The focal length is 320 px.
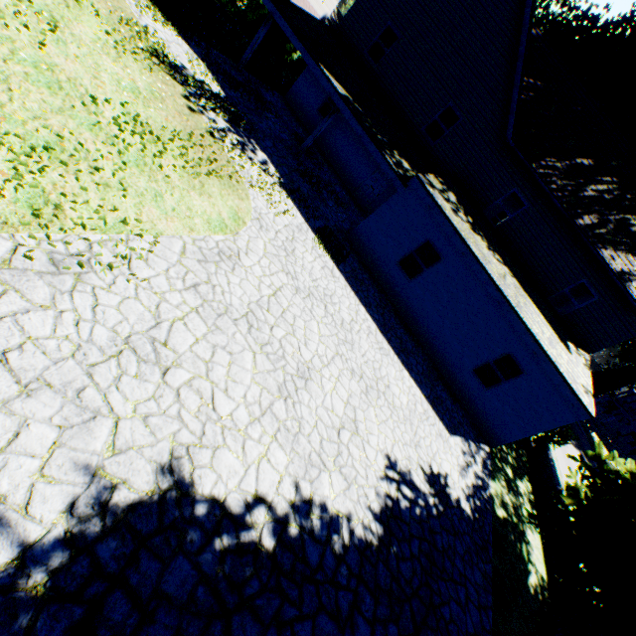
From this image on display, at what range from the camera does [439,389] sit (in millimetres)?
11617

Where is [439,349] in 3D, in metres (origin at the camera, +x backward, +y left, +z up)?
(-12.49, -4.78, -1.23)

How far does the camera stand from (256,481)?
4.55m

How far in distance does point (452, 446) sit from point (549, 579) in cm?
500

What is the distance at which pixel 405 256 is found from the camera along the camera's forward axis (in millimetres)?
12391

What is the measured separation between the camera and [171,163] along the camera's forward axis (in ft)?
23.3

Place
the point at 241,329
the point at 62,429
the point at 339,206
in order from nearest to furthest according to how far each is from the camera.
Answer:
the point at 62,429, the point at 241,329, the point at 339,206

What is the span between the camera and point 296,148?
1473cm

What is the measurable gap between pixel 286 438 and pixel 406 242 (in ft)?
30.6

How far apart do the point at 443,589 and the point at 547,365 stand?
8051mm

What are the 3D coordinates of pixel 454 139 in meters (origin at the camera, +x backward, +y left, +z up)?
(-15.02, -6.46, 8.43)

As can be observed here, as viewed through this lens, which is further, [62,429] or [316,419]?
[316,419]

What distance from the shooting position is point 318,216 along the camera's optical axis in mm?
12078

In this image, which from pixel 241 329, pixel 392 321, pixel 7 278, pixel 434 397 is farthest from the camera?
pixel 392 321

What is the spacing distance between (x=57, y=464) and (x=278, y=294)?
16.4 ft

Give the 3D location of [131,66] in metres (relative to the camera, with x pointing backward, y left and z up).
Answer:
(-8.09, 4.74, 6.41)

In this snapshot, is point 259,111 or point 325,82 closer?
point 325,82

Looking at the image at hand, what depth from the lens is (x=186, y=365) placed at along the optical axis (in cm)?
472

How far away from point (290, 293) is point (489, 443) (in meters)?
10.2

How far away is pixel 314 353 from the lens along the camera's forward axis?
284 inches

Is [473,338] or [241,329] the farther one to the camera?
[473,338]

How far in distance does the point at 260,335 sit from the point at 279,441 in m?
2.03

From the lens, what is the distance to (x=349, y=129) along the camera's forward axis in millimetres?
17156
